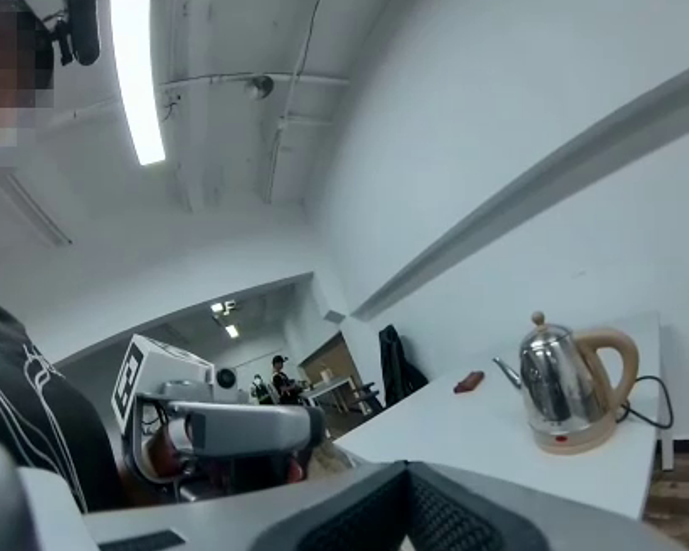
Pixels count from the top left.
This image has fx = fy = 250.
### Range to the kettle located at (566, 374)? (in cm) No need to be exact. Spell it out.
twenty-six centimetres

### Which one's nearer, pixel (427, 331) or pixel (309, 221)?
pixel (427, 331)

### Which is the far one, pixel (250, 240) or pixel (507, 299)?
pixel (250, 240)

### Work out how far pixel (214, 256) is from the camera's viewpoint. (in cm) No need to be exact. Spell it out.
two hundred sixty-eight centimetres

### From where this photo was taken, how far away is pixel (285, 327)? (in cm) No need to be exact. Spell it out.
five hundred ninety-two centimetres

